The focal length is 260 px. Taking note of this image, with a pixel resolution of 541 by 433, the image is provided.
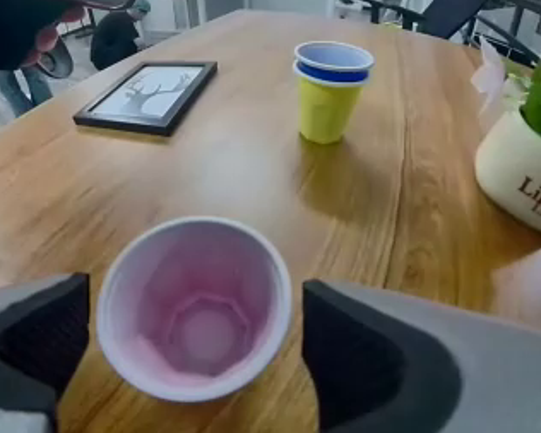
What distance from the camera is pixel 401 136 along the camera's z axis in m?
0.306

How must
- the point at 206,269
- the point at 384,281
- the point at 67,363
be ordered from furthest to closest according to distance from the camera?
the point at 384,281
the point at 206,269
the point at 67,363

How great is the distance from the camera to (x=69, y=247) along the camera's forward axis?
0.173 metres

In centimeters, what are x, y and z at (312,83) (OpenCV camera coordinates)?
(4.3, -11.7, 22.0)

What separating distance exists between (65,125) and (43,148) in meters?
0.052

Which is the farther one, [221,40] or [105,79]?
[221,40]

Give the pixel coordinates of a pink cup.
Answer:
(196, 312)

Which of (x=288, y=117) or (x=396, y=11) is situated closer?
(x=288, y=117)

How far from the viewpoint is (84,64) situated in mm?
2269

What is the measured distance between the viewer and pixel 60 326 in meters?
0.058

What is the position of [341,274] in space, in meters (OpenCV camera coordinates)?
(0.051, 0.042, 0.195)

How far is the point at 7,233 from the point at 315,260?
0.890 feet

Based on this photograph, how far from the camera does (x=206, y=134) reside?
0.279 m

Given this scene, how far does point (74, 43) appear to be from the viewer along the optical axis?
2.843 meters

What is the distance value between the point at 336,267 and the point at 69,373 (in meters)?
0.172

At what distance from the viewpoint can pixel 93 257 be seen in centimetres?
17.3

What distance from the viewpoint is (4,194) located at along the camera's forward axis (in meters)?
0.187

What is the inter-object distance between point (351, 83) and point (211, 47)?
1.322ft
